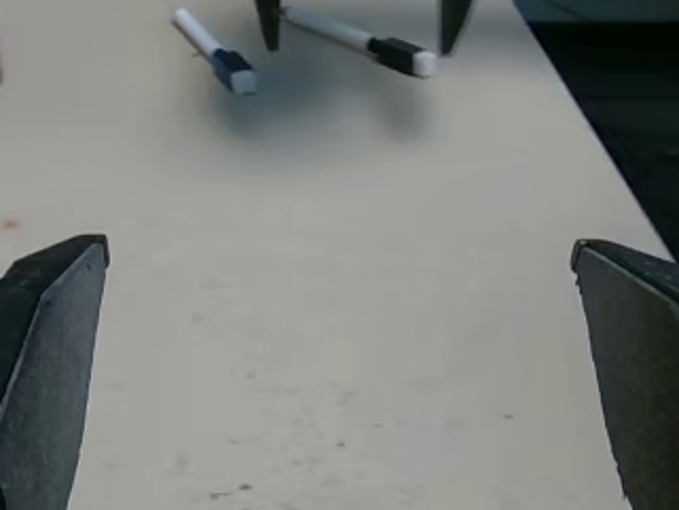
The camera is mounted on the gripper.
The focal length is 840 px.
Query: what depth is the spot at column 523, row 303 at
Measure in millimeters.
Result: Approx. 280 millimeters.
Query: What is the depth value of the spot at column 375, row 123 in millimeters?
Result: Approx. 377 millimeters.
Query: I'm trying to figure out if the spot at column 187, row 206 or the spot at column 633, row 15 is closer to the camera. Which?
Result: The spot at column 187, row 206.
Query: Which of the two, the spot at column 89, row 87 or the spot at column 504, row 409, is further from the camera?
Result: The spot at column 89, row 87.
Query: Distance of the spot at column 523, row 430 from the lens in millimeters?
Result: Approx. 237 millimeters.
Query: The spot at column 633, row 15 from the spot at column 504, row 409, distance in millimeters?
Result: Approx. 2189 millimeters.
